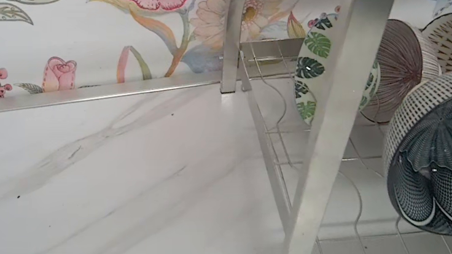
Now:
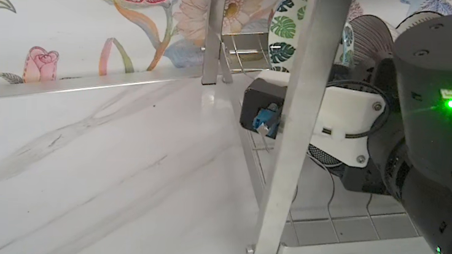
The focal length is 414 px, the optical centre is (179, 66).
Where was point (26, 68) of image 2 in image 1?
[45, 78]
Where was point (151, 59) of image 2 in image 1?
[169, 65]
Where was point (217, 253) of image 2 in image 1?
out of view
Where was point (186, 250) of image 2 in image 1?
out of view
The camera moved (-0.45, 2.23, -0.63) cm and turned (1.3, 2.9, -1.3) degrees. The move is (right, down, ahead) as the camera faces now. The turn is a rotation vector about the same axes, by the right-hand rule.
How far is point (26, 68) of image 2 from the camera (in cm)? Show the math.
Match in image 1: (45, 78)
Lens distortion: small
Without the rotation = (45, 78) rotated by (-1.3, -2.9, 1.3) degrees = (21, 84)
Disparity in y = 84 - 68 = 16 px
Pixels from centre = 84 - 66 = 18 px
Depth = (focal length * move down - pixels from centre * move ahead) / disparity = (414 * 2.23 - 18 * (-0.63)) / 16 = (923.22 - (-11.34)) / 16 = 934.56 / 16 = 58.4 cm
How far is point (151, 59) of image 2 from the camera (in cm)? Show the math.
Match in image 1: (169, 65)
Lens distortion: small
Without the rotation = (169, 65) rotated by (-1.3, -2.9, 1.3) degrees = (148, 74)
Disparity in y = 74 - 59 = 15 px
Pixels from centre = 74 - 66 = 8 px
Depth = (focal length * move down - pixels from centre * move ahead) / disparity = (414 * 2.23 - 8 * (-0.63)) / 15 = (923.22 - (-5.04)) / 15 = 928.26 / 15 = 61.9 cm
